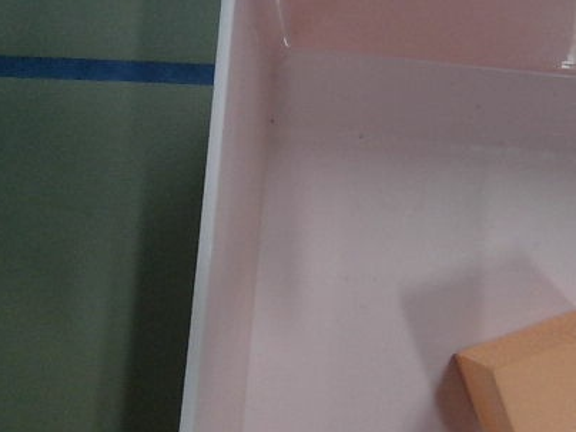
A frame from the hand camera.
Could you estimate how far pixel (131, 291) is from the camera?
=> 300 millimeters
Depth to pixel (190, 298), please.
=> 299 millimeters
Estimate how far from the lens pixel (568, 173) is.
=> 302 millimeters
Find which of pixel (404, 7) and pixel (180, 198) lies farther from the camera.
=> pixel (180, 198)
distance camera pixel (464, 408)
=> 290 millimeters
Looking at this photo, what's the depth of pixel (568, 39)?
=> 276 millimeters
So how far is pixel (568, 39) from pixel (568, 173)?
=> 62 millimeters
